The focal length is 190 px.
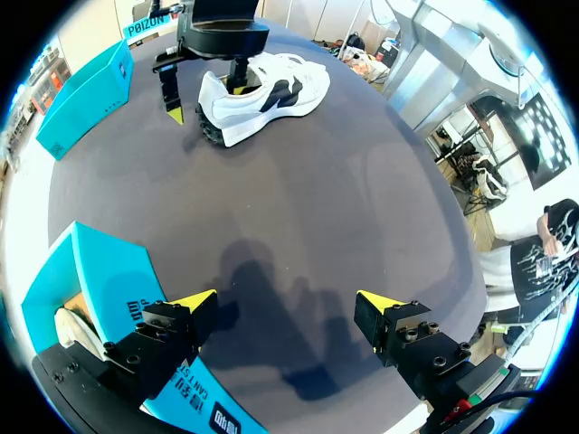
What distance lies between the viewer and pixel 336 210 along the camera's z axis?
0.940ft

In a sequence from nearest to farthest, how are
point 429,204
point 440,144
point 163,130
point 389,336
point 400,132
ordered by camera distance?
point 389,336, point 163,130, point 429,204, point 400,132, point 440,144

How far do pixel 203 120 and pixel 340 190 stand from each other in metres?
0.246

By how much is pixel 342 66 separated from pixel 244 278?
0.631m

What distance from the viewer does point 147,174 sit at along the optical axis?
9.88 inches

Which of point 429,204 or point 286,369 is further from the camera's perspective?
point 429,204

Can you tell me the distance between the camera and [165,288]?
21.3 cm

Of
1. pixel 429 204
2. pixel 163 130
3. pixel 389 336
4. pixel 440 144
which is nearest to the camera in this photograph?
pixel 389 336

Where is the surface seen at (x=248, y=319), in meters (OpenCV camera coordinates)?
(-0.052, 0.128, 0.223)

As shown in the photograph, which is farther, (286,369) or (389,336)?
(286,369)

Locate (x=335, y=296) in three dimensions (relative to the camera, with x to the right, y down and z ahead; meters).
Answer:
(0.066, 0.105, 0.250)

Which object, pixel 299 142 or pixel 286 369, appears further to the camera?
pixel 299 142

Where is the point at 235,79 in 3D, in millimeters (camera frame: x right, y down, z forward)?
(-75, -202, 209)

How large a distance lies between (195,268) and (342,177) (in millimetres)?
265

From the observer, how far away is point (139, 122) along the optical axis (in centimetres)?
27.5

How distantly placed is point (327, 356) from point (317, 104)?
446 mm

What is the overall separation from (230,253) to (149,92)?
0.461m

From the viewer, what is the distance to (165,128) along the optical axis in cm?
27.9

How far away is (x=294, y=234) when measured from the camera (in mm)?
265

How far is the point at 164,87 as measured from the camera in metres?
0.150

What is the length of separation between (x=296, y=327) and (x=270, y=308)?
45 mm

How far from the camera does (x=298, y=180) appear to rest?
0.289 m

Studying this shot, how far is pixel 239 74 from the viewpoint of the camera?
20.4 centimetres
